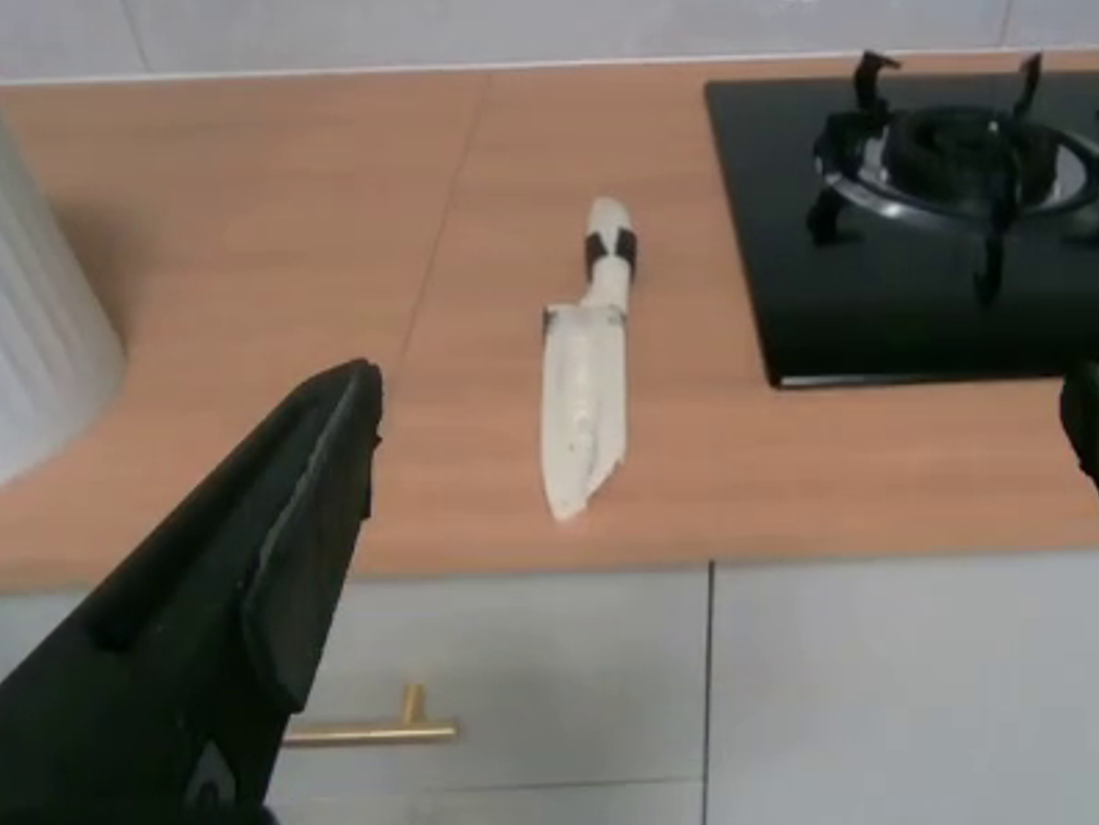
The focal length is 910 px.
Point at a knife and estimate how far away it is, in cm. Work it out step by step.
Position in the image: (582, 394)
Opposite edges: (544, 356), (627, 360)
Size in pixels = √((627 - 544)² + (360 - 356)²) = 83 px
Physical size ≈ 4.2 cm
Depth = focal length · physical size / size in pixels = 910 · 4.2 / 83 = 46.0 cm
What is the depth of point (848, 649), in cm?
47.3
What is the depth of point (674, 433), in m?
0.432
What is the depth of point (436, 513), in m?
0.401
